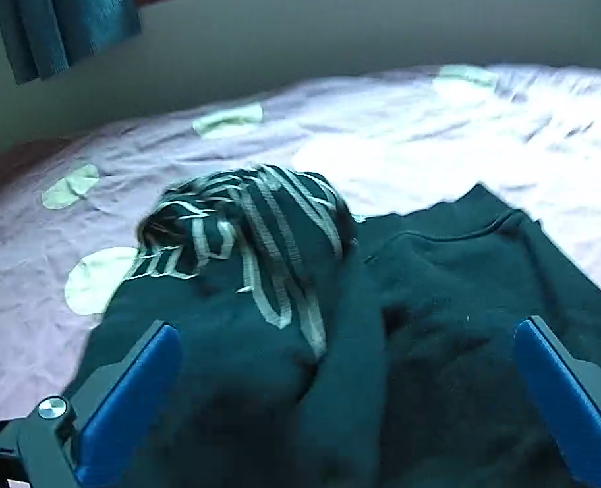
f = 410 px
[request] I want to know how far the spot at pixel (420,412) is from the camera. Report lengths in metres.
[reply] 0.195m
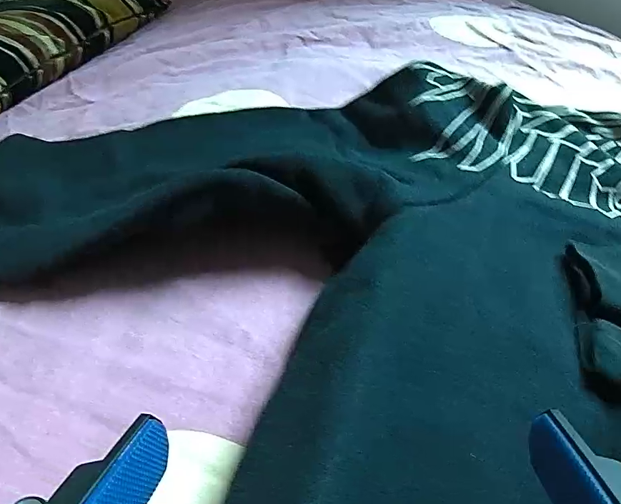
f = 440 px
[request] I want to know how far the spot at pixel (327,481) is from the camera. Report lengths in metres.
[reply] 0.138m
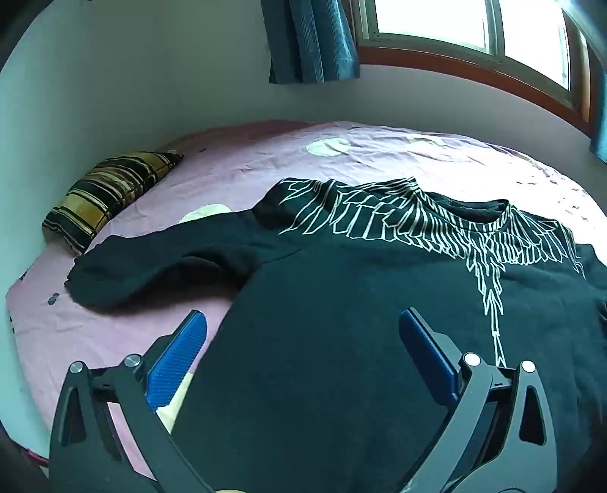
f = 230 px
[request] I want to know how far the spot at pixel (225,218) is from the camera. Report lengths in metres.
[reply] 0.343m
